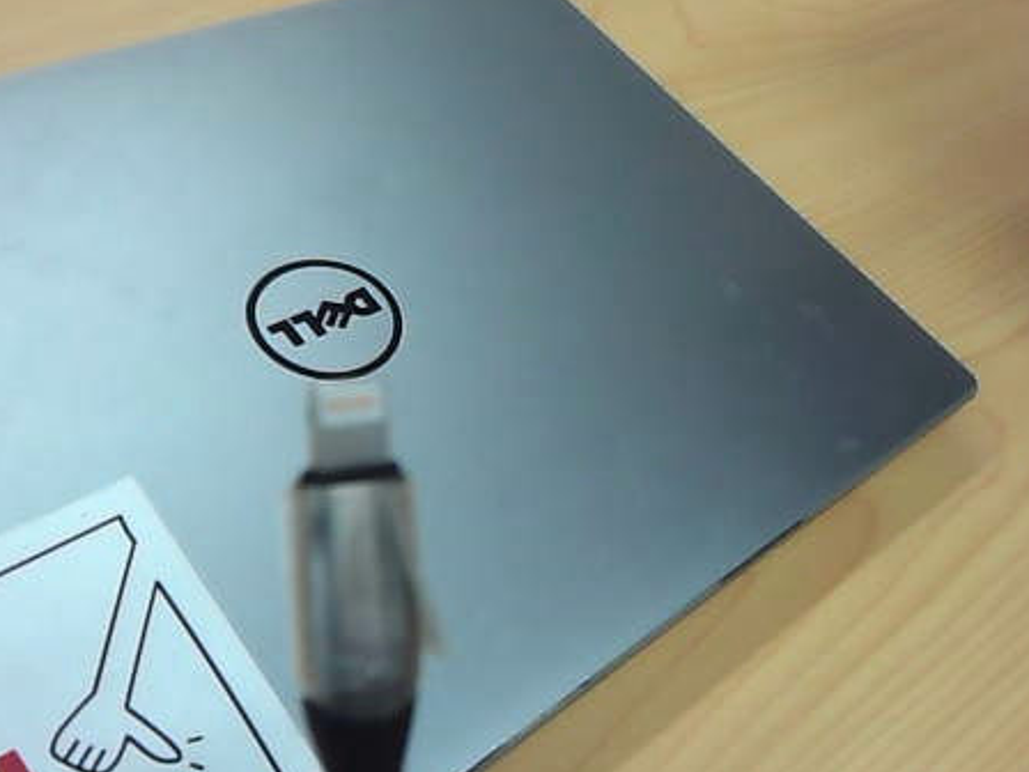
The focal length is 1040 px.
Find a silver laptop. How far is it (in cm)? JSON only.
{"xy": [24, 290], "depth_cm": 25.3}
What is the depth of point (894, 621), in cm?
28.0
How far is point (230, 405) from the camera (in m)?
0.25
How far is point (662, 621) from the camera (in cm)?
24.3
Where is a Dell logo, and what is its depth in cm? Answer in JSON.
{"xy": [325, 322], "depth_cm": 26.9}
